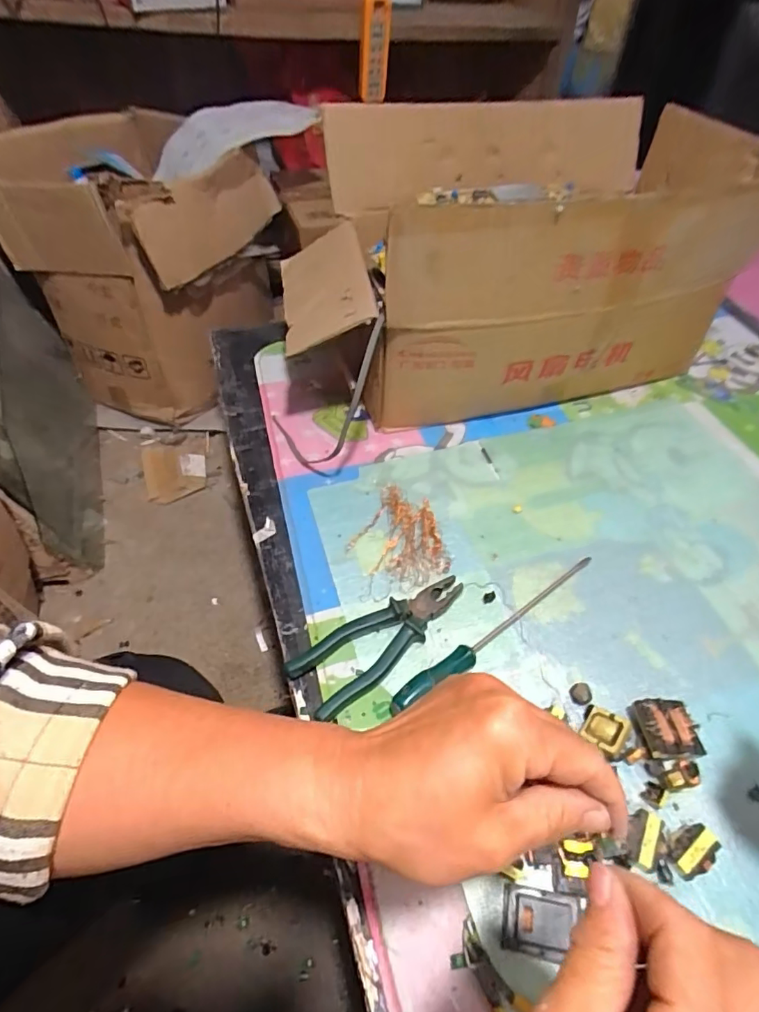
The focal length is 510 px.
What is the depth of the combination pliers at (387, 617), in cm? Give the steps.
Opposite edges: (453, 576), (315, 719)
Real size parallel to the image plane ≈ 20.4 cm
Size in pixels = √((453 - 315)² + (719 - 576)²) = 199 px
Distance = focal length × real size / size in pixels = 510 × 20.4 / 199 = 52.3 cm
